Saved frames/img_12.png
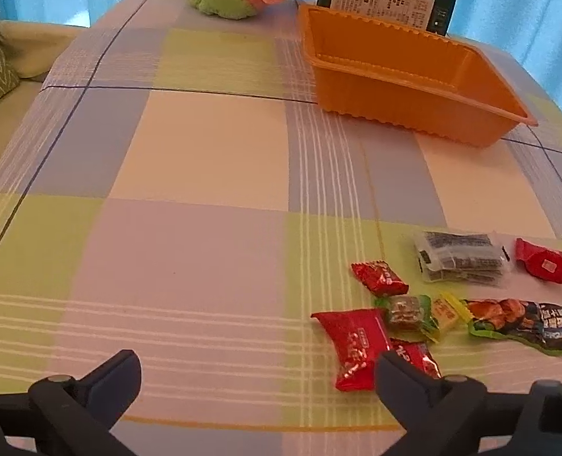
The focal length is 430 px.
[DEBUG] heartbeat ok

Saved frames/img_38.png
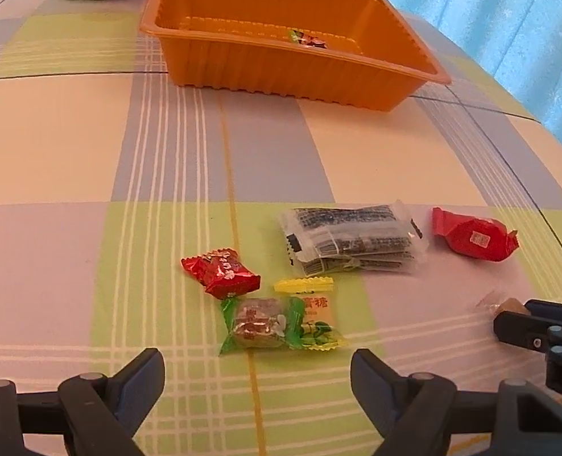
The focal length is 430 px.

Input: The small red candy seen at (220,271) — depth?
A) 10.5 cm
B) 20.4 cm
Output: B
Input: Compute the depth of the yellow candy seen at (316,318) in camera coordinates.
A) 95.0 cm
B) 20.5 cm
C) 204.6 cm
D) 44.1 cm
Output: B
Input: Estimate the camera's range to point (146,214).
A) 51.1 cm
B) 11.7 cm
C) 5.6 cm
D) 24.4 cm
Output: D
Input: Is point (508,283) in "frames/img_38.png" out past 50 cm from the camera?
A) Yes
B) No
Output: B
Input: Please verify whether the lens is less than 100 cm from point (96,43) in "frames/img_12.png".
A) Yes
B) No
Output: A
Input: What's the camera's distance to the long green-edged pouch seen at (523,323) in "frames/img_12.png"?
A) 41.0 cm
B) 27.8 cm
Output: B
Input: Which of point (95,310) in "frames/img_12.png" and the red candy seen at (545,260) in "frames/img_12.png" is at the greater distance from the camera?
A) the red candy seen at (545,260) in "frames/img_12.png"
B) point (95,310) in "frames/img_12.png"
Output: A
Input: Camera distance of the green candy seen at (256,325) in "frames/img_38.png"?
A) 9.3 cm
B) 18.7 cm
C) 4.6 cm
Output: B
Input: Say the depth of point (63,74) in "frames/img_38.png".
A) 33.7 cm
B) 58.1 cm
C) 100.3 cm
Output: A
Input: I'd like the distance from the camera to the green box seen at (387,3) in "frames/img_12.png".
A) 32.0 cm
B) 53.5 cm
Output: B
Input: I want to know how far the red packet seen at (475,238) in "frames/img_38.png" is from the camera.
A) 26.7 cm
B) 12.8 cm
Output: A
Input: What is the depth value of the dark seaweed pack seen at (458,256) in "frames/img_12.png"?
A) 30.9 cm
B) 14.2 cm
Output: A
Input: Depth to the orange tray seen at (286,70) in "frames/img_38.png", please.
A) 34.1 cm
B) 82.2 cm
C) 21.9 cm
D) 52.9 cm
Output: A
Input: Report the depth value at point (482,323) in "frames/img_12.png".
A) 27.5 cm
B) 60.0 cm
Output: A
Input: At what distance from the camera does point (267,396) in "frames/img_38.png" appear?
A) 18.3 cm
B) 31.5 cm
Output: A
